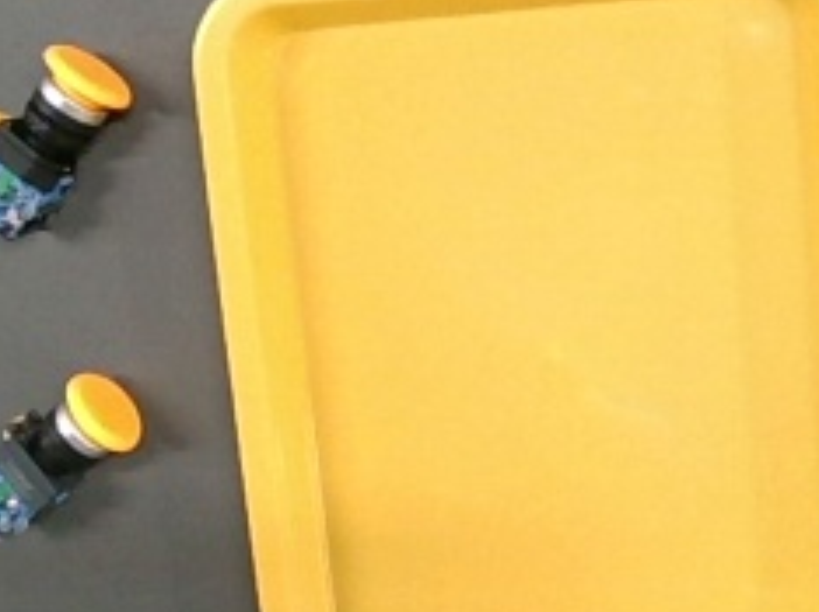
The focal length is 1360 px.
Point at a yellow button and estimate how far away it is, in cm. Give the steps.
Position in the image: (103, 410)
Edge pixels: (71, 379), (136, 443)
Span in pixels = √((136 - 71)² + (443 - 379)²) = 91 px
Real span ≈ 3.9 cm
Distance = focal length × real span / span in pixels = 1360 × 3.9 / 91 = 58.3 cm
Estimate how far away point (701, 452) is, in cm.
57.9
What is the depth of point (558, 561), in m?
0.591
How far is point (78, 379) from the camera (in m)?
0.583
